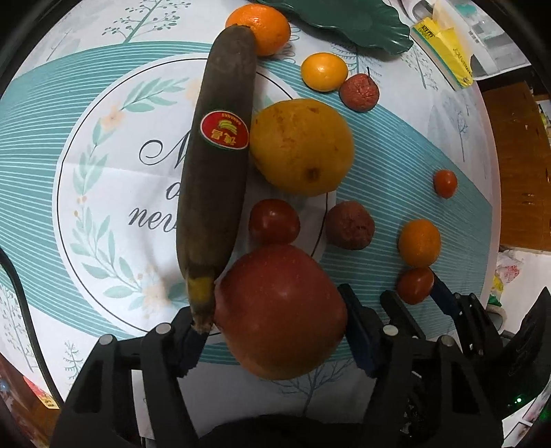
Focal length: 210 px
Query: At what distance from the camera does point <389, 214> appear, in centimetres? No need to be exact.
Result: The distance from the camera to point <389, 214> is 15cm.
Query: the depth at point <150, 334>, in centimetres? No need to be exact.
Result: The camera's distance to point <150, 334> comes out to 7cm.
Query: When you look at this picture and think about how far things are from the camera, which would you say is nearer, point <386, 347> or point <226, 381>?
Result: Between point <226, 381> and point <386, 347>, the nearer to the camera turns out to be point <386, 347>.
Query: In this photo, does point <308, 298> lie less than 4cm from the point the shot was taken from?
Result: no
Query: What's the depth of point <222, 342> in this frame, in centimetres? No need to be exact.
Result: Point <222, 342> lies at roughly 11cm from the camera.
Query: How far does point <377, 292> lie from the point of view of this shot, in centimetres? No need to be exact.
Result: The camera is separated from point <377, 292> by 15cm.
